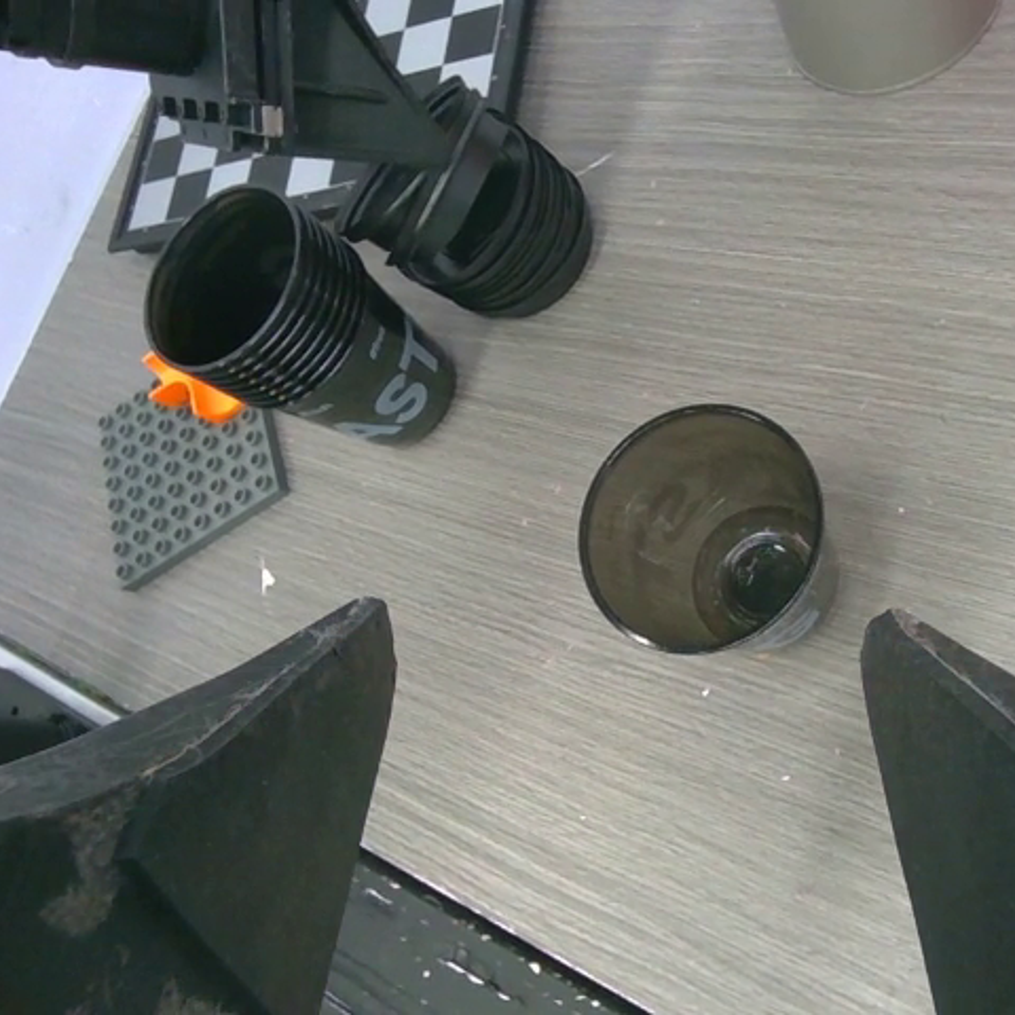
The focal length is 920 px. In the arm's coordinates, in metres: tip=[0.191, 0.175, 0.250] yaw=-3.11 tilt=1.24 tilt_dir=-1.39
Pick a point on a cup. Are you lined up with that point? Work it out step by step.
Cup: at (709, 571)
Spot straight below the gripper: (882, 749)
Gap right in the image ≈ -0.062 m
Gap up in the image ≈ 0.074 m
Image right, in the arm's axes = (cos(yaw), sin(yaw)) = (cos(-3.11), sin(-3.11)) = (-1.000, -0.032)
Image up, in the arm's axes = (-sin(yaw), cos(yaw)) = (0.032, -1.000)
Move = gap right × image right + gap up × image up = -0.062 × (-1.000, -0.032) + 0.074 × (0.032, -1.000) = (0.064, -0.072) m
New position = tip + move = (0.191, 0.175) + (0.064, -0.072) = (0.255, 0.103) m
Length of the move = √(0.064² + (-0.072)²) = 0.096 m
Lined up (within 0.02 m)? 0.096 ≥ 0.02, so no
